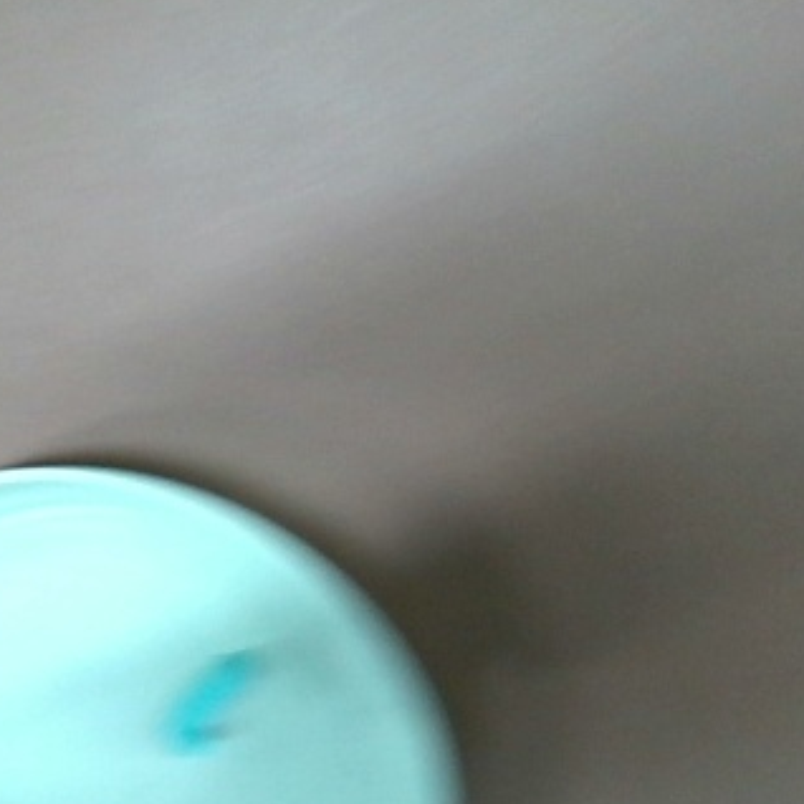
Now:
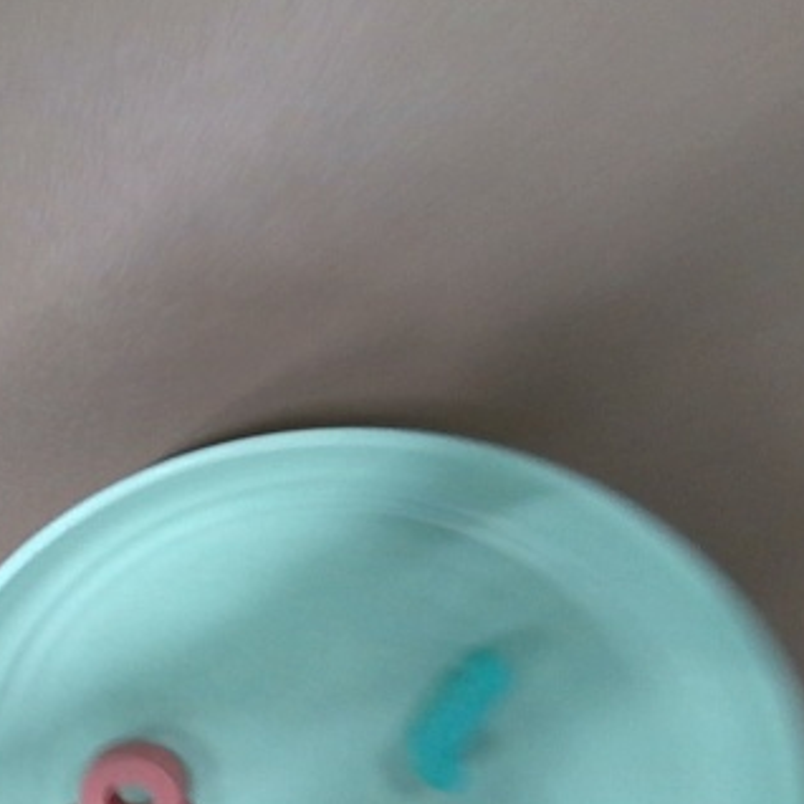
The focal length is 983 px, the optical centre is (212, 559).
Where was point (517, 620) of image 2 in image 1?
[269, 637]
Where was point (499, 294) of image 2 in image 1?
[291, 382]
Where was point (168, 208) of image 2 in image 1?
[46, 269]
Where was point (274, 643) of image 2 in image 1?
[86, 615]
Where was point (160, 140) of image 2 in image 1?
[46, 215]
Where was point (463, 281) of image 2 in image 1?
[265, 367]
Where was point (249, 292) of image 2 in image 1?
[100, 344]
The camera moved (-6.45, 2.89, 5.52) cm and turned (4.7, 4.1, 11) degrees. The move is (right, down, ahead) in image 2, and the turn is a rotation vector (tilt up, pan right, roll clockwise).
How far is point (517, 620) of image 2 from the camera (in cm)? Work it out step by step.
Match in image 1: (269, 637)
Lens distortion: small
Corrected for the turn = (269, 637) rotated by (-4.7, -4.1, -11) degrees = (221, 712)
Shift in x = 221 - 517 = -296 px
Pixels from centre = 221 - 212 = 9 px
Depth = (focal length * move right - pixels from centre * move ahead) / shift = (983 * (-6.45) - 9 * 5.52) / (-296) = (-6340.35 - 49.68) / (-296) = -6390.03 / (-296) = 21.6 cm
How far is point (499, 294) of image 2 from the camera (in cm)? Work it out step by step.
Match in image 1: (291, 382)
Lens distortion: small
Corrected for the turn = (291, 382) rotated by (-4.7, -4.1, -11) degrees = (193, 459)
Shift in x = 193 - 499 = -306 px
Pixels from centre = 193 - 212 = -19 px
Depth = (focal length * move right - pixels from centre * move ahead) / shift = (983 * (-6.45) - (-19) * 5.52) / (-306) = (-6340.35 - (-104.88)) / (-306) = -6235.47 / (-306) = 20.4 cm
